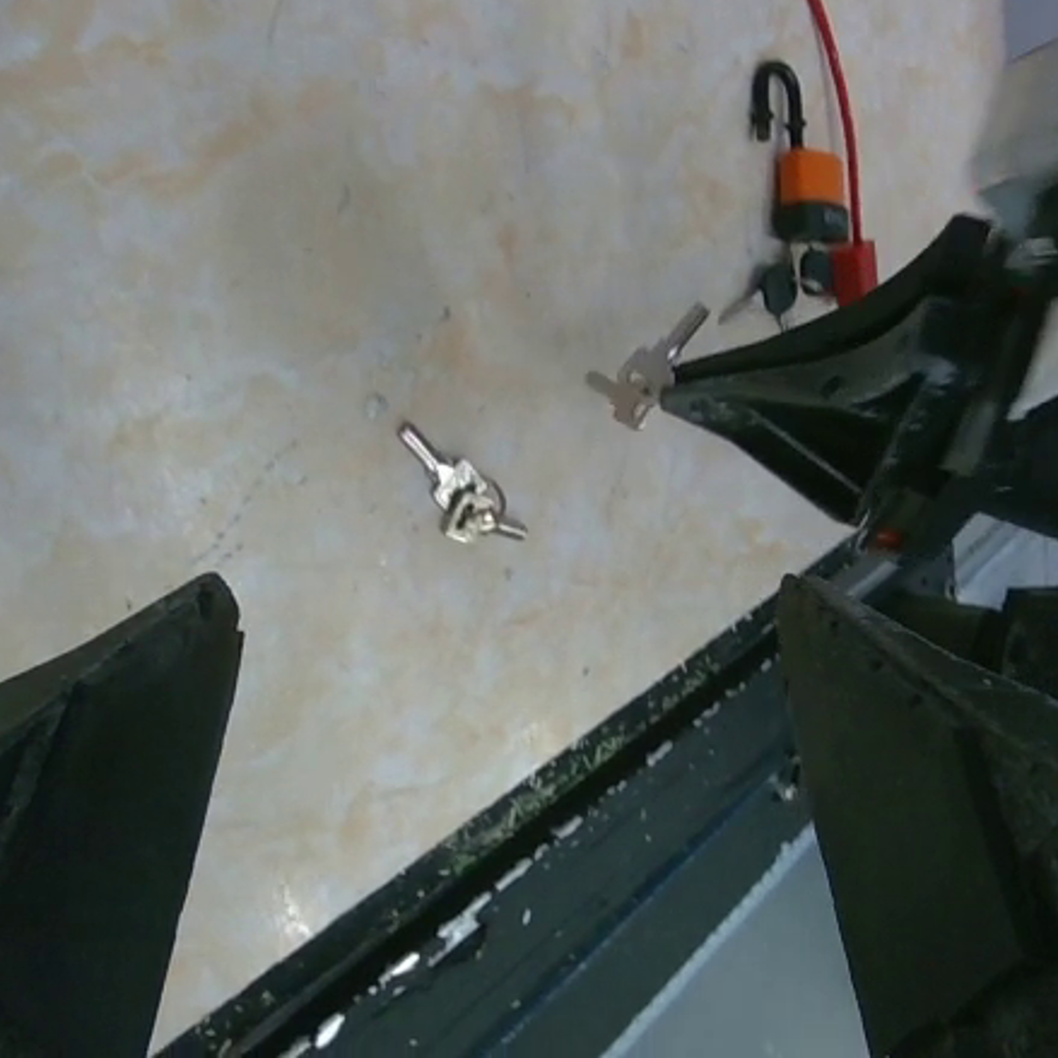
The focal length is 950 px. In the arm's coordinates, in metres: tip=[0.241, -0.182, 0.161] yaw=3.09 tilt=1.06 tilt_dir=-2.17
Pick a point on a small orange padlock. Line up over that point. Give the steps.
Small orange padlock: pixel (810, 213)
Going straight down, the gripper lands at: (150, 538)
Gap right in the picture ≈ 0.318 m
Gap up in the picture ≈ 0.138 m
Picture right, in the arm's axes = (cos(yaw), sin(yaw)) = (cos(3.09), sin(3.09)) = (-0.999, 0.052)
Picture up, in the arm's axes = (-sin(yaw), cos(yaw)) = (-0.052, -0.999)
Move = gap right × picture right + gap up × picture up = 0.318 × (-0.999, 0.052) + 0.138 × (-0.052, -0.999) = (-0.325, -0.121) m
Target = tip + move = (0.241, -0.182) + (-0.325, -0.121) = (-0.084, -0.303) m
Length of the move = √((-0.325)² + (-0.121)²) = 0.347 m
Lined up before the move (within 0.02 m)? 0.347 ≥ 0.02, so no
